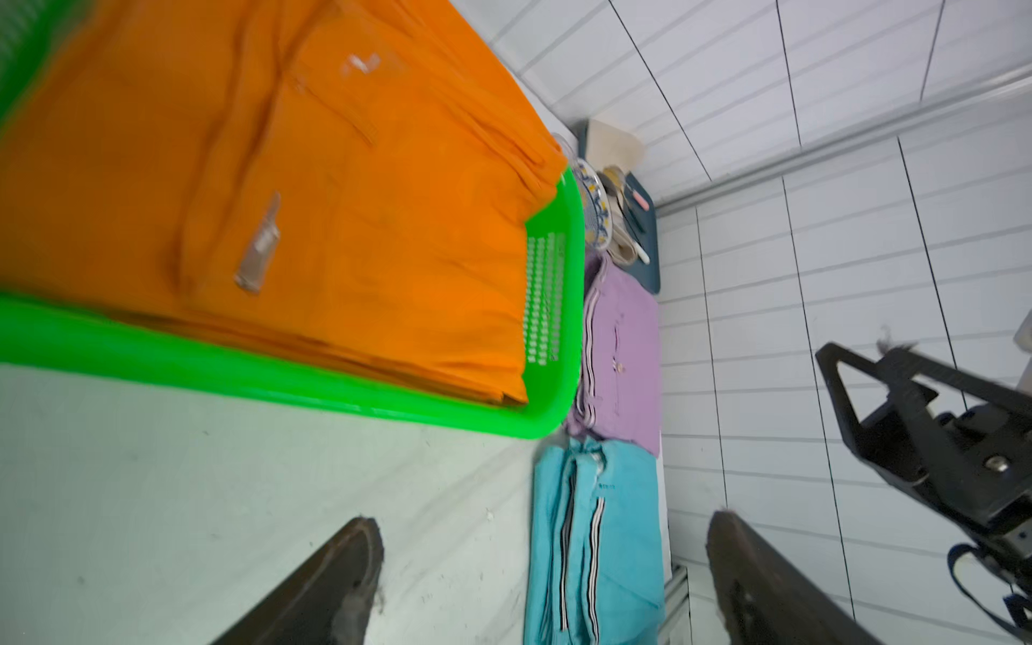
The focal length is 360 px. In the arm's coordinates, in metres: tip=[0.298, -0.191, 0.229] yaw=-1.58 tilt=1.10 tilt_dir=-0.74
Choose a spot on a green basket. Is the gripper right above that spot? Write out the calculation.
Green basket: at (252, 374)
Going straight down, the gripper lands at: (521, 525)
Gap right in the picture ≈ -0.031 m
Gap up in the picture ≈ 0.043 m
Picture right, in the arm's axes = (cos(yaw), sin(yaw)) = (cos(-1.58), sin(-1.58)) = (-0.009, -1.000)
Picture up, in the arm's axes = (-sin(yaw), cos(yaw)) = (1.000, -0.009)
Move = gap right × picture right + gap up × picture up = -0.031 × (-0.009, -1.000) + 0.043 × (1.000, -0.009) = (0.043, 0.031) m
New position = tip + move = (0.298, -0.191) + (0.043, 0.031) = (0.341, -0.160) m
Distance to move = √(0.043² + 0.031²) = 0.053 m
Lined up (within 0.02 m)? 0.053 ≥ 0.02, so no
